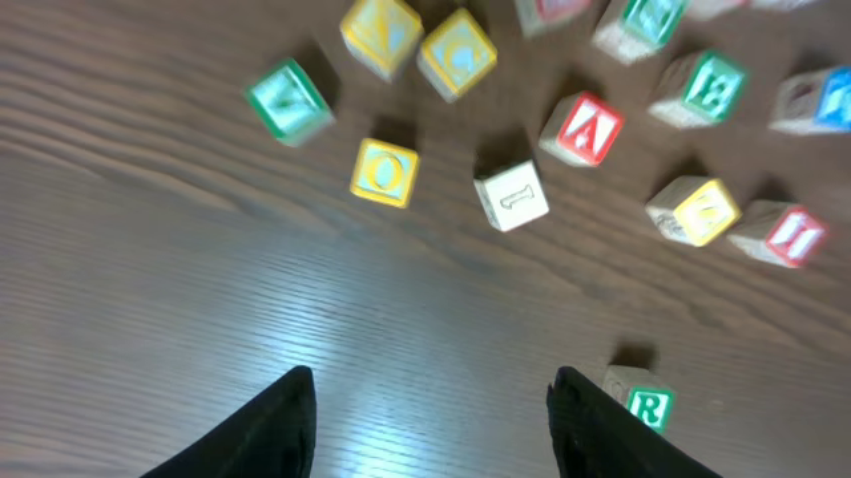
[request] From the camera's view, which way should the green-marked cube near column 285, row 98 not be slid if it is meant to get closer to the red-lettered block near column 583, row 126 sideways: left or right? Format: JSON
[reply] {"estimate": "left"}
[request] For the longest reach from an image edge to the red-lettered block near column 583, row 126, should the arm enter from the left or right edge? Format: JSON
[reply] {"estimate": "left"}
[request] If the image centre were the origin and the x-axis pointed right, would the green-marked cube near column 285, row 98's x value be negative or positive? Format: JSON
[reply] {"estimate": "negative"}
